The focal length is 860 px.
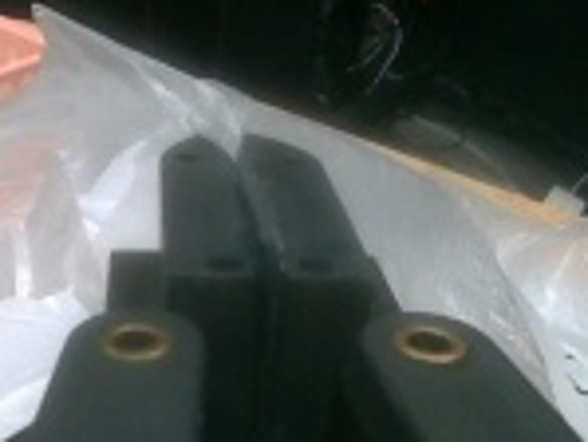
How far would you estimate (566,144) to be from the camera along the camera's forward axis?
1.888 m

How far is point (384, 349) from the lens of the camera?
0.241ft

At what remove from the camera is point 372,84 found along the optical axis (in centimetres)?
202.6

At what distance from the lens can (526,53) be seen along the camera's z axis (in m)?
1.911

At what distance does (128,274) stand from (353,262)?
0.023 metres

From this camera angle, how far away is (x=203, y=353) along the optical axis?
7.1cm

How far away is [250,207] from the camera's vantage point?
97mm

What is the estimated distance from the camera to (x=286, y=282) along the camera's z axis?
8.0 centimetres

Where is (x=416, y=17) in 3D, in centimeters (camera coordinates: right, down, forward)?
(28.0, -48.1, 206.8)

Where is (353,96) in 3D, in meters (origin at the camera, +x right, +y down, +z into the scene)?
(0.129, -0.289, 2.019)

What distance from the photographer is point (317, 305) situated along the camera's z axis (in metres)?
0.081

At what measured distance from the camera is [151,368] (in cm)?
6.8

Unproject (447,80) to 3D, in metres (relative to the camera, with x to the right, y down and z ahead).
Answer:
(0.353, -0.332, 2.084)
